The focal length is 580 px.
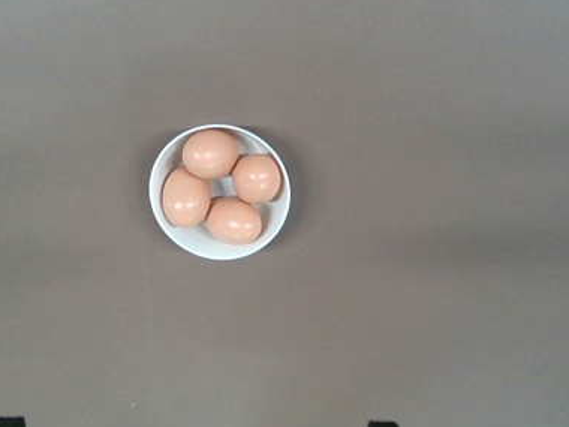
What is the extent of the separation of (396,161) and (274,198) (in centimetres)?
11.4

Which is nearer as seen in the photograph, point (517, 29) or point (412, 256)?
point (517, 29)

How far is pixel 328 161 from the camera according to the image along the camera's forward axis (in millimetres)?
524

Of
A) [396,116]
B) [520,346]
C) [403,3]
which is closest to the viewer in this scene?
[403,3]

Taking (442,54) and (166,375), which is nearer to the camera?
(442,54)

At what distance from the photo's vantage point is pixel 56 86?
1.654 ft

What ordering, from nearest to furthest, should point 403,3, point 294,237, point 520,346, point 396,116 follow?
point 403,3
point 396,116
point 294,237
point 520,346

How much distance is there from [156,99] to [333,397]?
1.156ft

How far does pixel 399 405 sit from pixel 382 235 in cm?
19.3

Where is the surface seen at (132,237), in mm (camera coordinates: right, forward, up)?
(-148, 552, -23)

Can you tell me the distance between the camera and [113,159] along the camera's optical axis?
0.526 m

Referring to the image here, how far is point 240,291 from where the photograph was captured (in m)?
0.570

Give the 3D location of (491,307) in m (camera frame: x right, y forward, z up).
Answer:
(0.198, 0.571, -0.091)

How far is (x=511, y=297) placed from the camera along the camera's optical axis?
567 millimetres

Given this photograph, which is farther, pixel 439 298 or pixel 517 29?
pixel 439 298

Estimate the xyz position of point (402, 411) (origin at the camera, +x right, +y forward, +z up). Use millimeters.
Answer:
(122, 614, -208)

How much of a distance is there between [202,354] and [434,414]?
0.251 m

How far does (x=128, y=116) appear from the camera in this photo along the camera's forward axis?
51.2cm

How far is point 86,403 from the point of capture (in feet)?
2.036

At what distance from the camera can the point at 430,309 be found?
0.573 metres

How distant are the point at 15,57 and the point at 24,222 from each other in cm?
15.7

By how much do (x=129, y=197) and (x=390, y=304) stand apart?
0.891 feet

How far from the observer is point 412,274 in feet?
1.841
